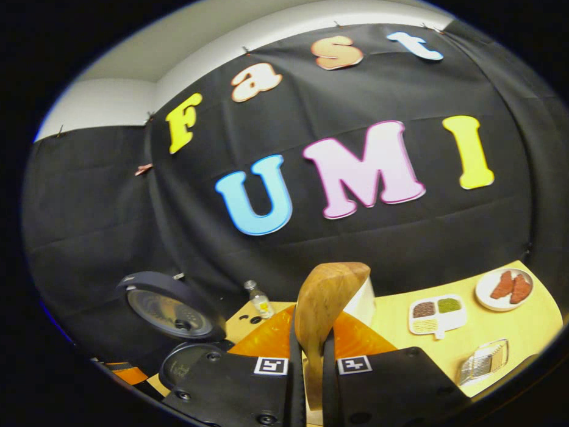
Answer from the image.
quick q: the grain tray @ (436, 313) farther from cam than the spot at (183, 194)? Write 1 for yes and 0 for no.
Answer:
0
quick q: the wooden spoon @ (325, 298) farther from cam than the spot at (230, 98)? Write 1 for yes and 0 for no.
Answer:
0
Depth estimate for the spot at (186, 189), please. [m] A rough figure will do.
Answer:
Roughly 0.99 metres.
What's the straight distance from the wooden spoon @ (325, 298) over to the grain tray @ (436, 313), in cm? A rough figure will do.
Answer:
roughly 55 centimetres
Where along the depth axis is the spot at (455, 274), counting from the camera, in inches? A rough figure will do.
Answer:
I'd say 20 inches.
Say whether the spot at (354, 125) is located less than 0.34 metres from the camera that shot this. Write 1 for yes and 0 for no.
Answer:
0
